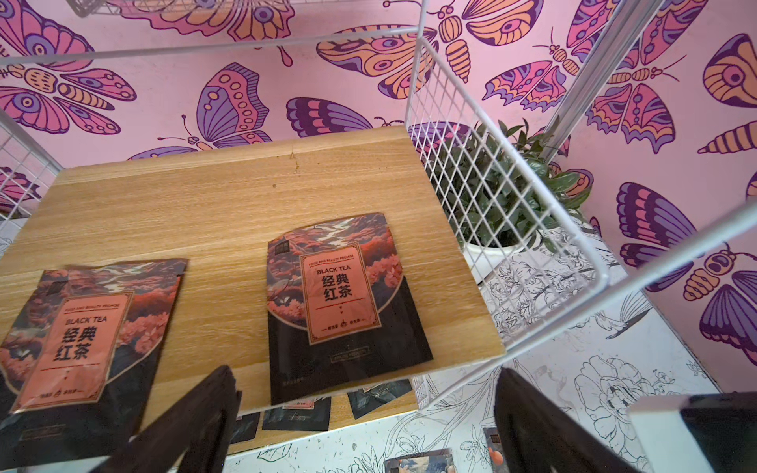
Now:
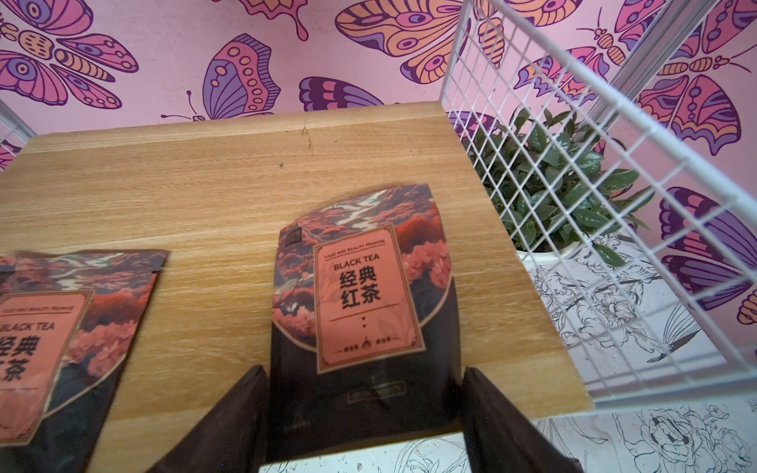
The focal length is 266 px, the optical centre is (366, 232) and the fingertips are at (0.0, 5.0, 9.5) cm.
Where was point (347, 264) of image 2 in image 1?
[327, 270]
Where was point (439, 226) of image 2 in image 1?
[391, 244]
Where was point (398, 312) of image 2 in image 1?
[364, 303]
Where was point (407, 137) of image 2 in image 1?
[377, 157]
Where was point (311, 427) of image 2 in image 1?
[303, 380]
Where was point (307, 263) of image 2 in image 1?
[295, 268]
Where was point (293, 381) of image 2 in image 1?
[289, 350]
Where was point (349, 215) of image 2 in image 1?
[326, 234]
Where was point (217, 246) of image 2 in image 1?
[226, 253]
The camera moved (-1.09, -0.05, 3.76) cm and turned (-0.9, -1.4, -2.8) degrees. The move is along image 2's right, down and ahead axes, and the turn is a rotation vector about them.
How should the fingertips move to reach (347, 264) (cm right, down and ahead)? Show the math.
In image 1: (327, 270)
Lens distortion: small
Without the rotation = (327, 270) rotated by (0.9, 1.4, 2.8) degrees = (332, 264)
Shift in x = 332 − 347 = -15 px
Pixels from centre = 332 − 366 = -34 px
Depth = (focal length × move right − pixels from centre × move ahead) / shift = (266 × (-1.09) − (-34) × 3.76) / (-15) = (-289.94 − (-127.84)) / (-15) = -162.1 / (-15) = 10.8 cm
Right of the camera = (x − centre x) × depth / focal length = (347 − 366) × 10.8 / 266 = -0.8 cm
Down from the camera = (y − centre y) × depth / focal length = (264 − 232) × 10.8 / 266 = 1.3 cm
Offset = (right, down, depth) − fingertips = (-0.8, 1.3, 10.8) − (0.0, 5.0, 9.5) = (-0.8, -3.7, 1.3) cm
Is that point where the fingertips would close? no
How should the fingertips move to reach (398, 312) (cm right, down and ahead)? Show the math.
In image 1: (364, 303)
Lens distortion: small
Without the rotation = (364, 303) rotated by (0.9, 1.4, 2.8) degrees = (367, 299)
Shift in x = 367 − 398 = -31 px
Pixels from centre = 367 − 366 = 1 px
Depth = (focal length × move right − pixels from centre × move ahead) / shift = (266 × (-1.09) − 1 × 3.76) / (-31) = (-289.94 − 3.76) / (-31) = -293.7 / (-31) = 9.5 cm
Right of the camera ≈ 1.1 cm
Down from the camera ≈ 2.7 cm
Offset = (right, down, depth) − fingertips = (1.1, 2.7, 9.5) − (0.0, 5.0, 9.5) = (1.1, -2.3, 0.0) cm
Is that point where the fingertips would close? no
